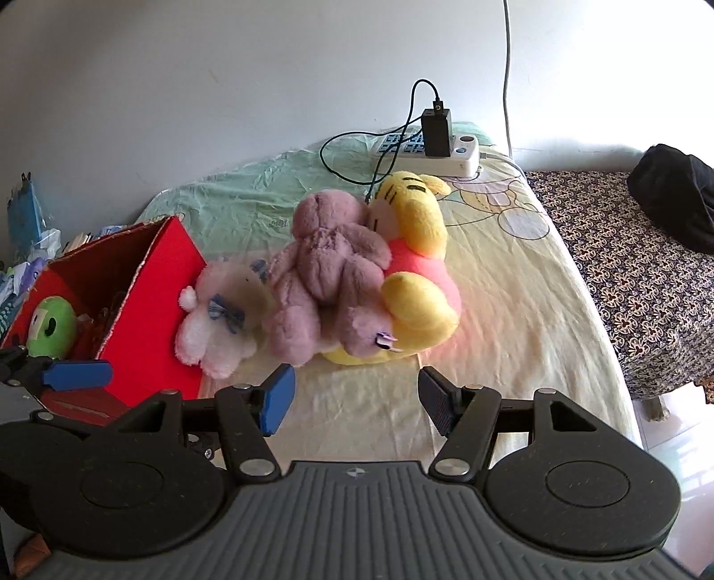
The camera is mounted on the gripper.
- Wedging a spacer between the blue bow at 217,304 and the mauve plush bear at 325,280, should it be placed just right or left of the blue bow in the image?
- right
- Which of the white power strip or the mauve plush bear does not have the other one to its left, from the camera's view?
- the mauve plush bear
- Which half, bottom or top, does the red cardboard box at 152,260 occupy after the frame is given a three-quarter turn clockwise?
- bottom
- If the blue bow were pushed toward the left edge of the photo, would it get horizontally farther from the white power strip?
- yes
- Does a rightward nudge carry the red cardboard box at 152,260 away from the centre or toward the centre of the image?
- toward the centre
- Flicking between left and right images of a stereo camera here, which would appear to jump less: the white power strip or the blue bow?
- the white power strip
